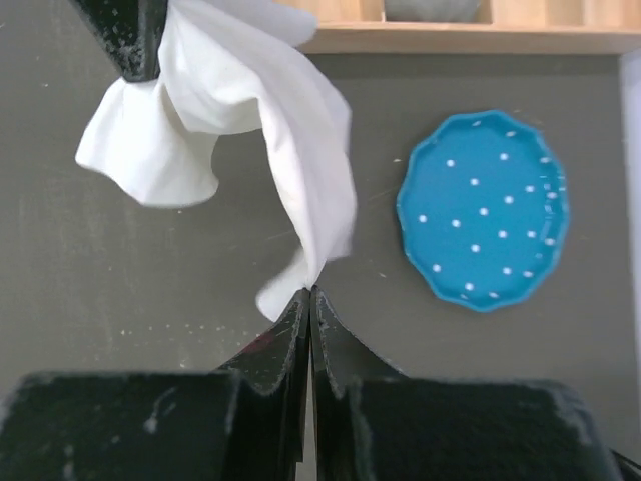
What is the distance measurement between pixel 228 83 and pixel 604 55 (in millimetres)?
514

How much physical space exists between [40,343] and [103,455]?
1.180 ft

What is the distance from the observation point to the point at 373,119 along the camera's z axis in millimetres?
380

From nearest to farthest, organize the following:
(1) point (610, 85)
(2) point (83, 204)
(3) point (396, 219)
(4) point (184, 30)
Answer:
(4) point (184, 30), (2) point (83, 204), (3) point (396, 219), (1) point (610, 85)

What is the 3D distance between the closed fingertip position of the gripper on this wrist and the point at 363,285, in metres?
0.24

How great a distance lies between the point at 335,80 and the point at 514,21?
0.699 feet

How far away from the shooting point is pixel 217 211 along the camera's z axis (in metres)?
0.35

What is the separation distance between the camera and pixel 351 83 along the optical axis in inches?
14.70

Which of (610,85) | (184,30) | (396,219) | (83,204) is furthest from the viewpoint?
(610,85)

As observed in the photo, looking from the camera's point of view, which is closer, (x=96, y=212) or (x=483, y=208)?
(x=96, y=212)

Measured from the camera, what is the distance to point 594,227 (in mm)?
453

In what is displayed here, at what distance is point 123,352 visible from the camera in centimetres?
33.0

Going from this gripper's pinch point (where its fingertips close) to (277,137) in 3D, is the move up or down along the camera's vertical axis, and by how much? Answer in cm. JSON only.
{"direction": "up", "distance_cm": 5.4}

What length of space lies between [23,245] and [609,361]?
619 mm

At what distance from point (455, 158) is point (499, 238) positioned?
97 millimetres

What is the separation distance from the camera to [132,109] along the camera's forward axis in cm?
14.6

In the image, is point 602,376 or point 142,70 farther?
point 602,376

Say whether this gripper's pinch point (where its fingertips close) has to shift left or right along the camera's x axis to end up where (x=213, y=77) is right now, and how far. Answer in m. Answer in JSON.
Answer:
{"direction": "left", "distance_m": 0.030}

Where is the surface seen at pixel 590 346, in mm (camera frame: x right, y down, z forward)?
(318, 120, 457)

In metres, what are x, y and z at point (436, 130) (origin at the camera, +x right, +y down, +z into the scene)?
(0.110, -0.107, 0.371)

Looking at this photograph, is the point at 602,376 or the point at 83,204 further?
the point at 602,376

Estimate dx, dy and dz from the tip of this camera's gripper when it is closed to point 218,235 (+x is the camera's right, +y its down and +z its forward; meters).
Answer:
(-0.086, -0.027, 0.198)

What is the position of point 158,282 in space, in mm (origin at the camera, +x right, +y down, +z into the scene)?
(-139, 33, 335)

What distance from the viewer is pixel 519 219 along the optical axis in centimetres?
41.4

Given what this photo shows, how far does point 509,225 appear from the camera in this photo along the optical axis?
16.22 inches

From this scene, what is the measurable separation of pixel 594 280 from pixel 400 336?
254 millimetres

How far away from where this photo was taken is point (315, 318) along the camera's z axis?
11.0 centimetres
